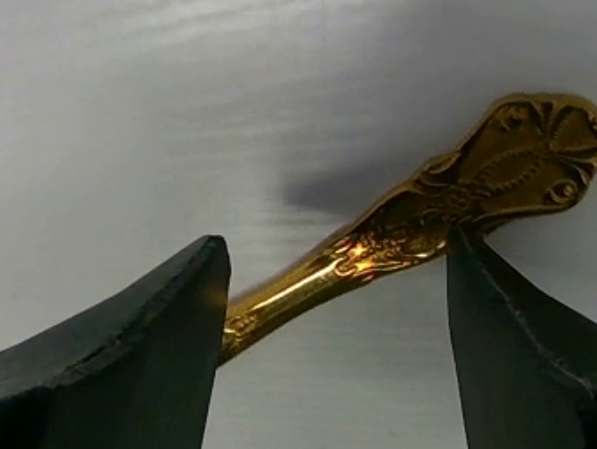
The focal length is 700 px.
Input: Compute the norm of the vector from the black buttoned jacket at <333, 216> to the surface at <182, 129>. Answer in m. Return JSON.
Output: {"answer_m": null}
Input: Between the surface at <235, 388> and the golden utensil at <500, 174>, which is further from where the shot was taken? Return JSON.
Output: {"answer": "surface at <235, 388>"}
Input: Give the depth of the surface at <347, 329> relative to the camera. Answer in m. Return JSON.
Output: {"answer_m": 0.18}
